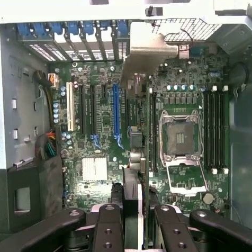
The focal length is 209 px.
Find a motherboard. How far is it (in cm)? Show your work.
Location: (95, 170)
Edges: (62, 132), (228, 130)
Span in pixels = sqrt((228 - 62)^2 + (132 - 130)^2) = 166 px
Physical span: about 30.4 cm
Distance = focal length * physical span / span in pixels = 209 * 30.4 / 166 = 38.3 cm
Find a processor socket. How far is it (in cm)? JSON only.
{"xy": [182, 139], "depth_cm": 38.1}
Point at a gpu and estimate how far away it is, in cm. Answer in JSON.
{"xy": [134, 173], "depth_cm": 15.5}
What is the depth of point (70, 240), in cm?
9.2
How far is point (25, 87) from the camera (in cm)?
29.3
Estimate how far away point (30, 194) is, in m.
0.26
